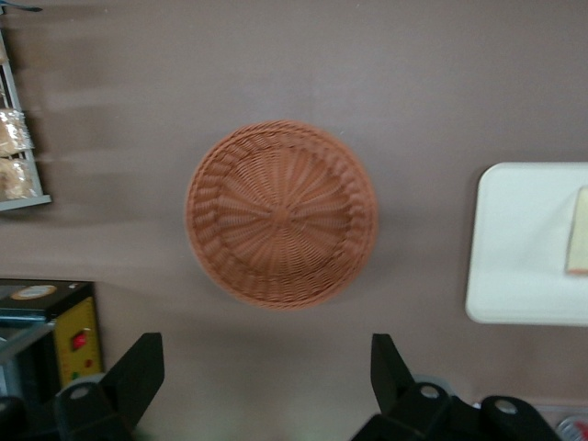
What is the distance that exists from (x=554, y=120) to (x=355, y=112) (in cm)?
30.0

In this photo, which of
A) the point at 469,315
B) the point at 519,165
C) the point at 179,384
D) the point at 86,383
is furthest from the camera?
the point at 179,384

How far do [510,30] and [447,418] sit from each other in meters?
0.599

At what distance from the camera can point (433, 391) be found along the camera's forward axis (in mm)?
103

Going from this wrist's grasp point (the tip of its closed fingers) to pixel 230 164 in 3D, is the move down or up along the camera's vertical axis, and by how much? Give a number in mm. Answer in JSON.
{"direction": "up", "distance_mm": 148}

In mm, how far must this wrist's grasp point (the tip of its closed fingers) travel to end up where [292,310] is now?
479

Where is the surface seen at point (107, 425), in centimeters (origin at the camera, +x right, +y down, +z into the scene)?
(-4.5, 4.8, 8.5)

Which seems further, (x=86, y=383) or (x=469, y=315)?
(x=469, y=315)

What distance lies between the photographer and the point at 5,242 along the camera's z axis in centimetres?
64.4

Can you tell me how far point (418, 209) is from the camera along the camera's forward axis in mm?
578

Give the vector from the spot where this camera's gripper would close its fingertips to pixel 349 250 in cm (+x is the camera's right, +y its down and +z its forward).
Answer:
(9.6, -1.3, 40.1)

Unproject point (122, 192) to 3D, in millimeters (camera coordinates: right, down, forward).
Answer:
(-299, -56, 610)

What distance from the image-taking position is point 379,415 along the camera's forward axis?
0.088m

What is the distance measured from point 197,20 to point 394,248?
0.476 metres

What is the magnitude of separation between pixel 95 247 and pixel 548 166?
76.6 centimetres

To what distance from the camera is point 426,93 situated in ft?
1.773

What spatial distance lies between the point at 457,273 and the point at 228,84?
48.5cm

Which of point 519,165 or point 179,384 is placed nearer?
point 519,165

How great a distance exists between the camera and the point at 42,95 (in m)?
0.584

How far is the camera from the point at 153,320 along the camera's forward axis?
65.7 cm

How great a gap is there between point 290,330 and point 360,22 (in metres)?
0.514

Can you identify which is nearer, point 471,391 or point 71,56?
point 71,56

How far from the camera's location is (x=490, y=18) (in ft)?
1.683

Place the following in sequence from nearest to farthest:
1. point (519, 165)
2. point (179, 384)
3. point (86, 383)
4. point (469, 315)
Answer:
point (86, 383), point (519, 165), point (469, 315), point (179, 384)

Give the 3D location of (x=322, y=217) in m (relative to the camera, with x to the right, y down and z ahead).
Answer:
(0.041, -0.013, 0.579)

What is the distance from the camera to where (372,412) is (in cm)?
66.3

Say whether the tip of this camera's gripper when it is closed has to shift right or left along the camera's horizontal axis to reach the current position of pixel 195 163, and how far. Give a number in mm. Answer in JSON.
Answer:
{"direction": "left", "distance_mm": 156}
